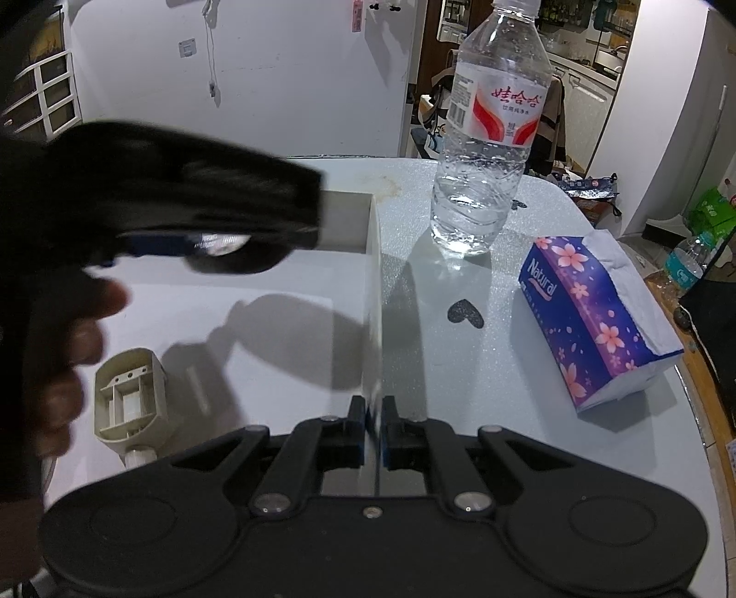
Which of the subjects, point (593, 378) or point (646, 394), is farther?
point (646, 394)

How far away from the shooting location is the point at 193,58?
0.655m

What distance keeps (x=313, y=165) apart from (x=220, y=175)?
308 mm

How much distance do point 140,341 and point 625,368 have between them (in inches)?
11.92

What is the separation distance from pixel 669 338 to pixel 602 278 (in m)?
0.063

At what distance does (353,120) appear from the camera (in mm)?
890

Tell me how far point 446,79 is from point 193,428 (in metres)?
1.003

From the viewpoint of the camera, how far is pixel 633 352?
15.7 cm

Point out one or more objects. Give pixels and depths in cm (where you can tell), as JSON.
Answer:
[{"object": "tissue pack", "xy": [594, 318], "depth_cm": 17.2}, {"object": "beige plastic fitting", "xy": [131, 398], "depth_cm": 15.6}, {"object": "water bottle", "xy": [488, 138]}]

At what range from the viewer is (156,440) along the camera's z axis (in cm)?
14.4

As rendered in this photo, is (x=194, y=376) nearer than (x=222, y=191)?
No

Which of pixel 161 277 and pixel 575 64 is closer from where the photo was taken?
pixel 161 277

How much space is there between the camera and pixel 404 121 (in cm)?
92.5

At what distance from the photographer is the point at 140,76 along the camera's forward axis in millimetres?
647

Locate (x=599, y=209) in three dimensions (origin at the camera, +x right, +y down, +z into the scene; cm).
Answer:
(100.5, -49.1, 124.0)

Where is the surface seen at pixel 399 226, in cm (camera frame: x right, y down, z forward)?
(2.0, -8.1, 29.1)

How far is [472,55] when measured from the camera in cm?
16.4

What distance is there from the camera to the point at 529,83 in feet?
0.522
